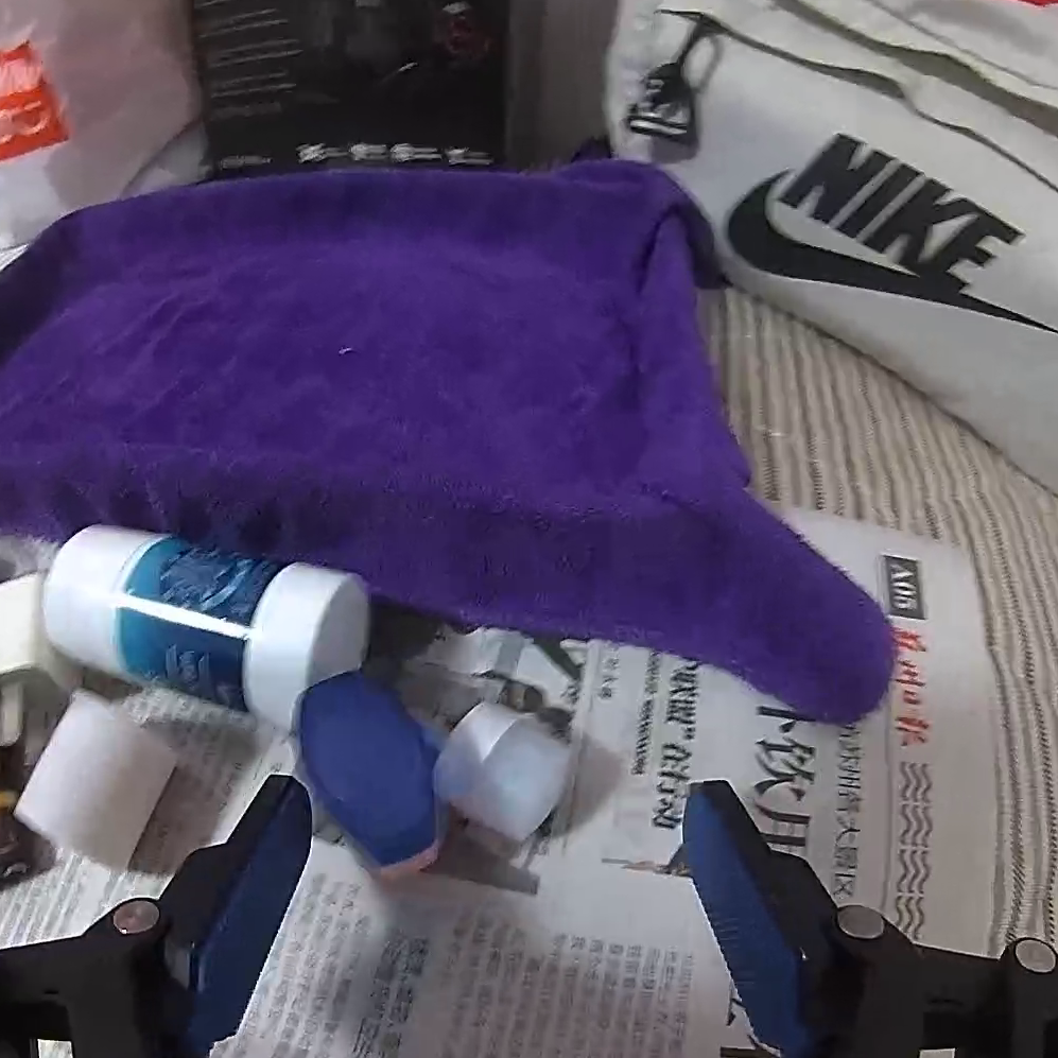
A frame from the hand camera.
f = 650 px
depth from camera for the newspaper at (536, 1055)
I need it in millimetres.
Approximately 107 millimetres.
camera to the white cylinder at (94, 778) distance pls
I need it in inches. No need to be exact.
Its depth is about 4 inches.
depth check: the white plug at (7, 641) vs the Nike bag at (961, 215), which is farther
The Nike bag lies farther out.
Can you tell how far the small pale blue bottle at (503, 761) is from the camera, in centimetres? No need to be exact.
Its depth is about 13 centimetres.
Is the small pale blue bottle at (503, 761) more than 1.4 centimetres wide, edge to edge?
Yep
